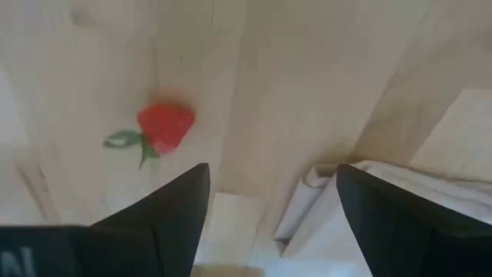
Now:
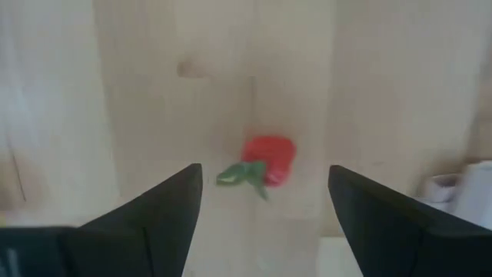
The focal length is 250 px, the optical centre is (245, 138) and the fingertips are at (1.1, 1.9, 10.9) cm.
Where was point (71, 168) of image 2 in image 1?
out of view
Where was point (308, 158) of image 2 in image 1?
[207, 129]
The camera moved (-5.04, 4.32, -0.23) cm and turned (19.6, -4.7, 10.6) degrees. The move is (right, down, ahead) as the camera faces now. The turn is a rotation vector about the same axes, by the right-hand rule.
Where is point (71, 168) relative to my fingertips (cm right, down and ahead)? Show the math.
Match in image 1: out of view, so can't triangulate
Depth by eye ≈ 17.0 cm
Right of the camera ≈ -12.0 cm
Down from the camera ≈ 2.1 cm
From the fingertips = (right, down, depth) - fingertips = (-12.0, 2.1, 17.0) - (1.1, 1.9, 10.9) = (-13.1, 0.2, 6.1) cm
Would closing now pinch that exact spot? no
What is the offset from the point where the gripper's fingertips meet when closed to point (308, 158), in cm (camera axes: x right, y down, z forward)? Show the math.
Match in image 1: (207, 129)
Lens distortion: small
With the camera's turn undone = (207, 129) rotated by (-19.6, 4.7, -10.6) degrees = (234, 222)
Parallax in x = 234 - 308 = -74 px
Pixels from centre = 234 - 245 = -11 px
Depth = (focal length · move right - pixels from centre · move ahead) / parallax = (250 · (-5.04) - (-11) · (-0.23)) / (-74) = (-1260 - 2.53) / (-74) = -1262.53 / (-74) = 17.1 cm
Right of the camera = (x - centre x) · depth / focal length = (308 - 245) · 17.1 / 250 = 4.3 cm
Down from the camera = (y - centre y) · depth / focal length = (158 - 138) · 17.1 / 250 = 1.4 cm
From the fingertips = (right, down, depth) - fingertips = (4.3, 1.4, 17.1) - (1.1, 1.9, 10.9) = (3.2, -0.5, 6.2) cm
Would closing now pinch that exact spot? no
